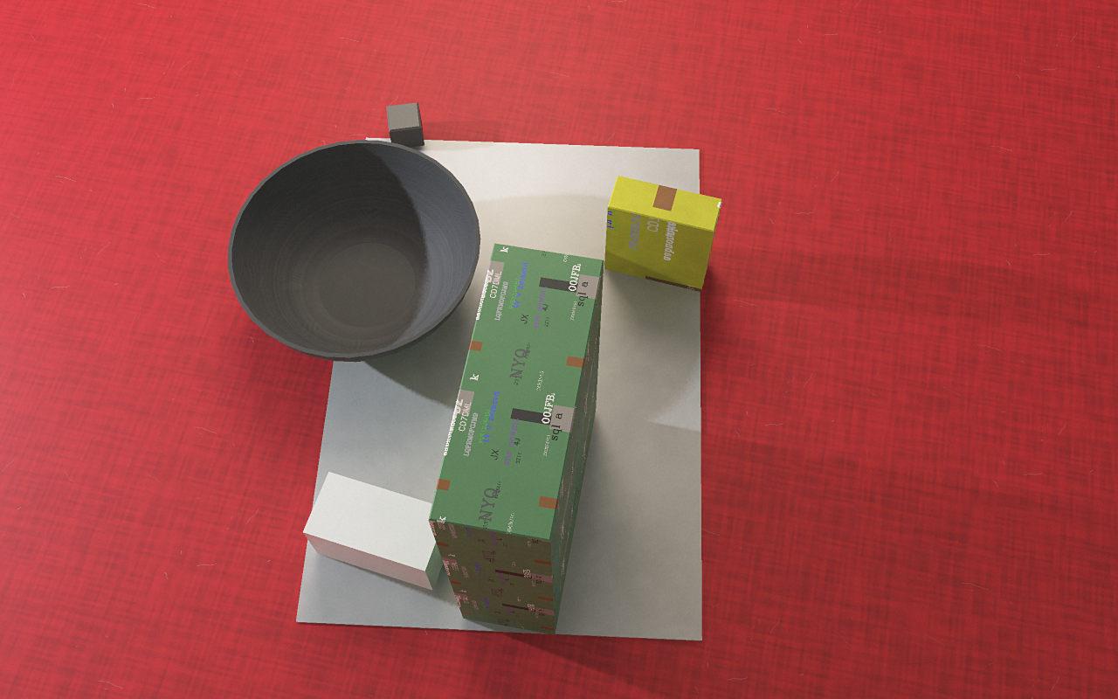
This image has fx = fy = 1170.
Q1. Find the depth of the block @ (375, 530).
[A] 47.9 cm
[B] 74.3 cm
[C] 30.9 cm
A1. B

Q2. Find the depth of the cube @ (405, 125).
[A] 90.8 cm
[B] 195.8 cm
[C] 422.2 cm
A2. A

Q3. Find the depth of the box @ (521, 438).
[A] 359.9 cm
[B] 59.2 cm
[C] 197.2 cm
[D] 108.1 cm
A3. B

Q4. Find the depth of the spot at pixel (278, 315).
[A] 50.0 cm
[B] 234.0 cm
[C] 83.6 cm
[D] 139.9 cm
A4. C

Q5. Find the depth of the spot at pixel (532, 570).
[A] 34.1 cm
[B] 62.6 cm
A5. B

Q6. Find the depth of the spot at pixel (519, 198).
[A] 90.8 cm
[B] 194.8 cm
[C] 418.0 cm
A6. A

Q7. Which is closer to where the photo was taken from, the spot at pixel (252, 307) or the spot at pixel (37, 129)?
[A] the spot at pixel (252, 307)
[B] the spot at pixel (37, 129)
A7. A

